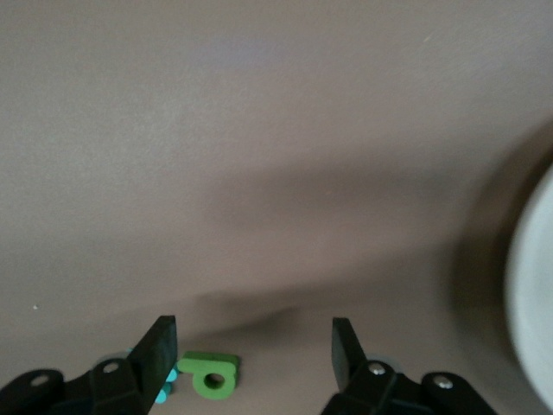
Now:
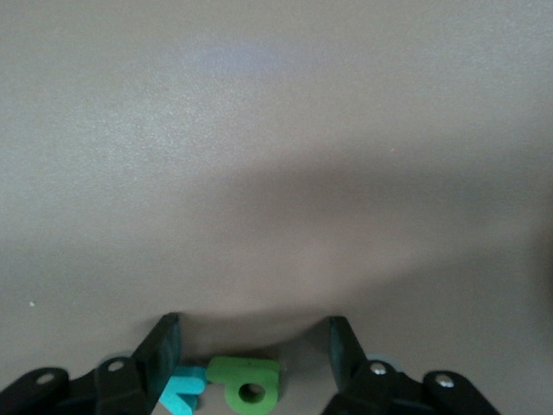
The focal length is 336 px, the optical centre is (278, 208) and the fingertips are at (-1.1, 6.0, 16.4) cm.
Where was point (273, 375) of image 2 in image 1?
[232, 367]
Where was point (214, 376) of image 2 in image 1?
[185, 367]
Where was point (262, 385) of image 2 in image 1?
[222, 374]
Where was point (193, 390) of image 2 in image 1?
[168, 378]
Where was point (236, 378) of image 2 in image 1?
[202, 368]
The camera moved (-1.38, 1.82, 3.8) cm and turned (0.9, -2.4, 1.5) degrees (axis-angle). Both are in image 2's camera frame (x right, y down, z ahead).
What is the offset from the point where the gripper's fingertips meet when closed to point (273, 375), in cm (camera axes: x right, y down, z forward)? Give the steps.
Match in image 1: (232, 367)
Lens distortion: small
Corrected for the turn = (232, 367) rotated by (-0.9, 2.4, -1.5) degrees = (250, 374)
Shift in x = 250 − 273 = -23 px
Pixels from centre = 250 − 278 = -28 px
Depth = (focal length × move right − pixels from centre × move ahead) / shift = (336 × (-1.38) − (-28) × 3.8) / (-23) = (-463.68 − (-106.4)) / (-23) = -357.28 / (-23) = 15.5 cm
Right of the camera = (x − centre x) × depth / focal length = (273 − 278) × 15.5 / 336 = -0.2 cm
Down from the camera = (y − centre y) × depth / focal length = (375 − 208) × 15.5 / 336 = 7.7 cm
From the fingertips = (right, down, depth) − fingertips = (-0.2, 7.7, 15.5) − (-1.1, 6.0, 16.4) = (0.9, 1.7, -0.9) cm
If I closed now, would that point be between the fingertips? maybe
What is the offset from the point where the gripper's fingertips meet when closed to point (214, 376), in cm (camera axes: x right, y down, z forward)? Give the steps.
Match in image 1: (185, 367)
Lens distortion: small, but there's too little parallax to triangulate reliably
Depth by eye ≈ 14.8 cm
Right of the camera = (x − centre x) × depth / focal length = (214 − 278) × 14.8 / 336 = -2.8 cm
Down from the camera = (y − centre y) × depth / focal length = (376 − 208) × 14.8 / 336 = 7.4 cm
From the fingertips = (right, down, depth) − fingertips = (-2.8, 7.4, 14.8) − (-1.1, 6.0, 16.4) = (-1.7, 1.4, -1.6) cm
If I closed now, would that point be between the fingertips? maybe
